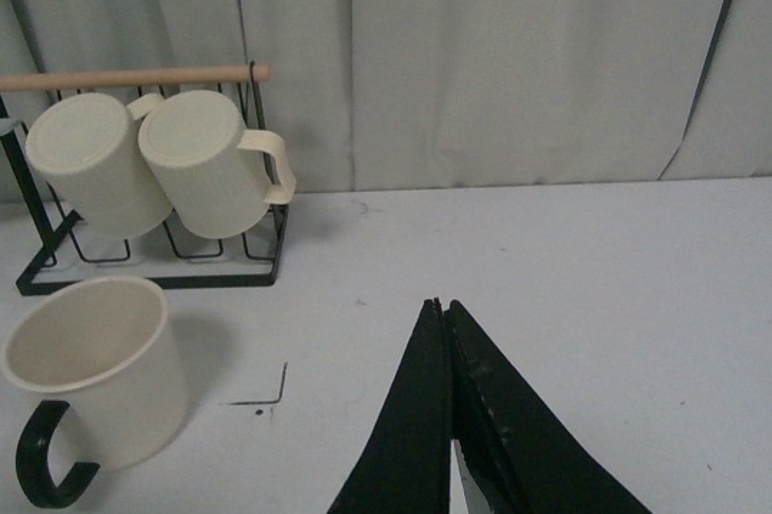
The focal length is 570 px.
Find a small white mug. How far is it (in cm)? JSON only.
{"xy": [80, 143], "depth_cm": 40.3}
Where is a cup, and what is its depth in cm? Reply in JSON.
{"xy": [93, 351], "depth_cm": 38.5}
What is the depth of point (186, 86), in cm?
48.4
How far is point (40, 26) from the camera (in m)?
0.51
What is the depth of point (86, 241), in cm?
54.2
